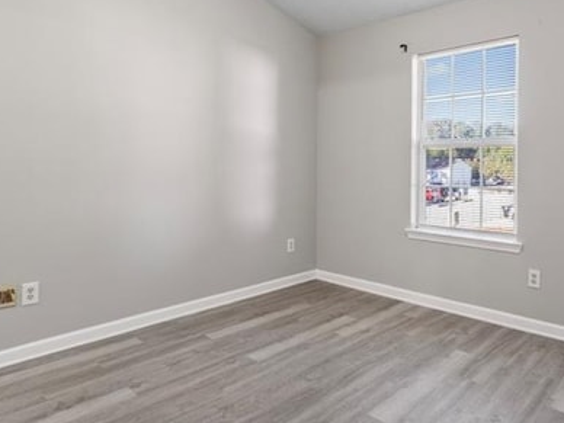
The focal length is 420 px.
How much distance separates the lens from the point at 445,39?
3193 millimetres

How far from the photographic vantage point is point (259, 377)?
97.7 inches

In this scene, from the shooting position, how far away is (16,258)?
279 centimetres

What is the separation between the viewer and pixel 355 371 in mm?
2479

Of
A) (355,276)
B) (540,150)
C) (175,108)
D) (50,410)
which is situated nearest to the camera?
(50,410)

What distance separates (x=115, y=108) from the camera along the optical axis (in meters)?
3.06

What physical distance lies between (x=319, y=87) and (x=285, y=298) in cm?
210

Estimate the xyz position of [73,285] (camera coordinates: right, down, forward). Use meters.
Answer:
(-1.30, 0.45, 3.01)

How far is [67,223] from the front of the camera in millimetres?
2947

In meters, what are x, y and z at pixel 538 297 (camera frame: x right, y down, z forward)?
(1.80, 0.61, 2.79)

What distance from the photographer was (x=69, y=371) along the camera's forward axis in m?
2.68

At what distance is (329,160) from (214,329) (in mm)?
1939

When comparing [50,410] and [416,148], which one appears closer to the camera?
[50,410]

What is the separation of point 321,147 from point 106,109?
6.64ft

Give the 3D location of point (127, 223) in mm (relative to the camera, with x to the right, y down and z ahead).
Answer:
(-1046, 64, 3184)

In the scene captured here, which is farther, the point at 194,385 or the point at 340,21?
the point at 340,21

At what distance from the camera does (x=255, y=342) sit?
2.95 m

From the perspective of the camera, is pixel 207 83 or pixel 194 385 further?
pixel 207 83

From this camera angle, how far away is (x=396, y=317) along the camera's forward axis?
3274mm

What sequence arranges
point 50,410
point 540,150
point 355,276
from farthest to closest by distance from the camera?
point 355,276 → point 540,150 → point 50,410

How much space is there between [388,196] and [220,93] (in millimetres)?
1705

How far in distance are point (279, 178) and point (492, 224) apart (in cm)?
195

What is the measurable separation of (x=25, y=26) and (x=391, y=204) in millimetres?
2879
